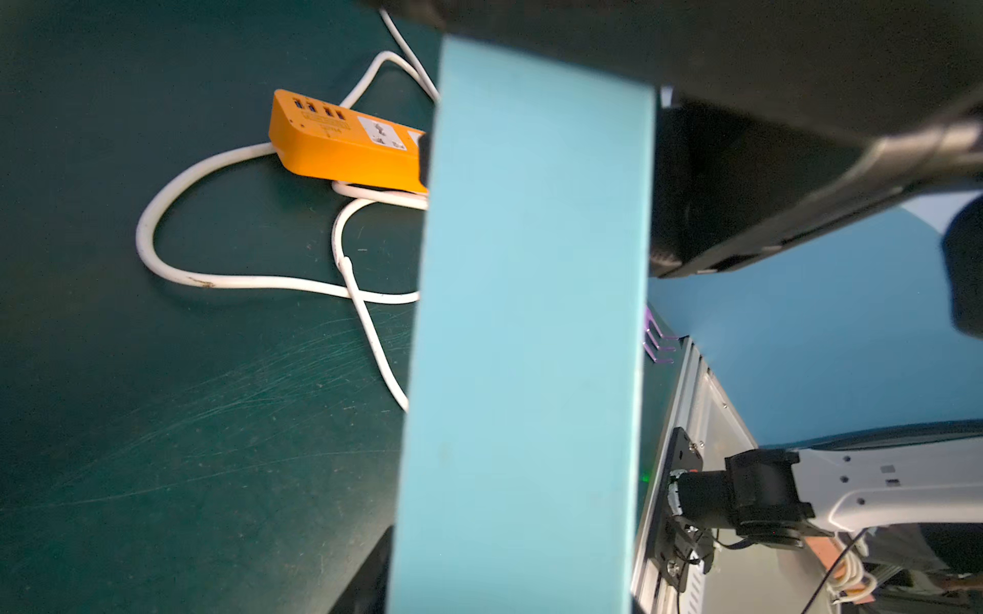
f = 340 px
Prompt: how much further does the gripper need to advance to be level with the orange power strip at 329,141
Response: Roughly 20.4 centimetres ahead of the tips.

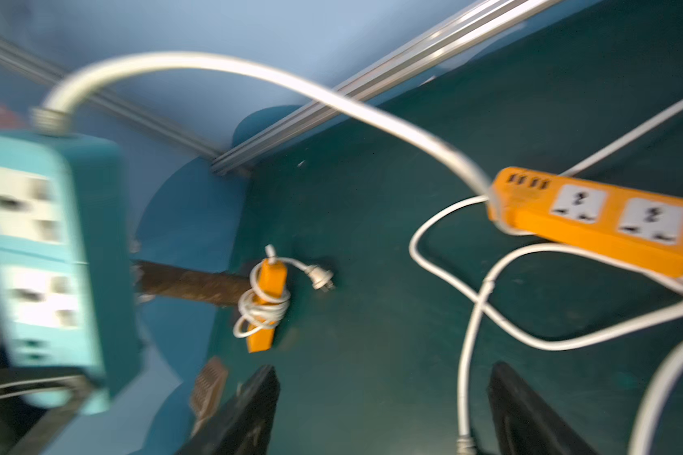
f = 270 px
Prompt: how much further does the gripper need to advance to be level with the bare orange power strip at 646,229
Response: Roughly 12.9 centimetres ahead of the tips.

